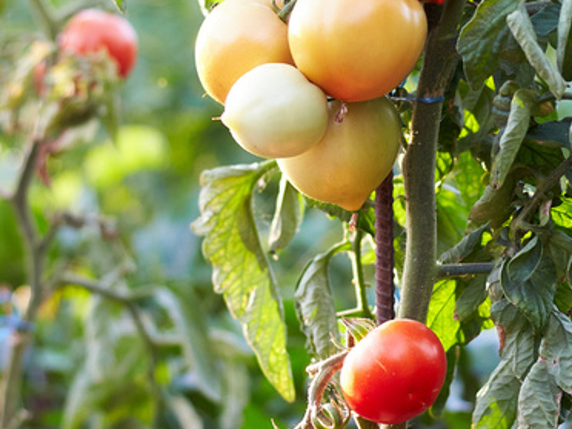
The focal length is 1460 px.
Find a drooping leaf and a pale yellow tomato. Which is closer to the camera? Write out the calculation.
Drooping leaf: pixel (245, 268), depth ~ 84.0 cm
Pale yellow tomato: pixel (348, 154), depth ~ 69.0 cm
Depths: 69.0 < 84.0
Answer: pale yellow tomato
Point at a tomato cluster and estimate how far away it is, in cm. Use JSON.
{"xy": [337, 53], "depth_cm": 66.5}
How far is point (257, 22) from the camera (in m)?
0.700
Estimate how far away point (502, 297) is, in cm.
72.0
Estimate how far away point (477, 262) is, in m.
0.770
